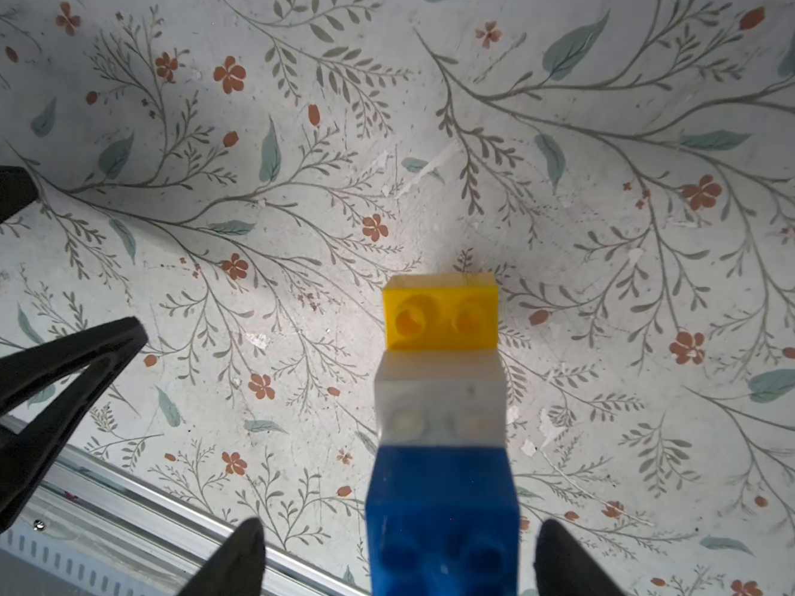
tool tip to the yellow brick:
2 inches.
